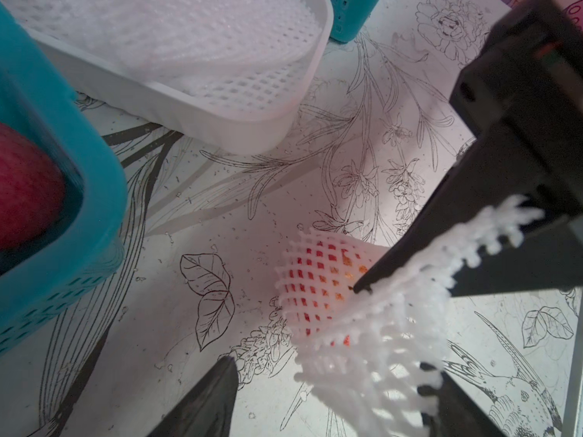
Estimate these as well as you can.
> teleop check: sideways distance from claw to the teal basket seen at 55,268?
9.5 cm left
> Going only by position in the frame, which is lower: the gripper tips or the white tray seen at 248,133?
the gripper tips
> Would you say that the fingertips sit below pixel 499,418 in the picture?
no
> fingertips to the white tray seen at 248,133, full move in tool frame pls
5.9 cm left, 6.0 cm up, 13.2 cm forward
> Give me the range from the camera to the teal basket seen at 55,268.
roughly 9.0 cm
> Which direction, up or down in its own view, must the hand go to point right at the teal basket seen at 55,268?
up
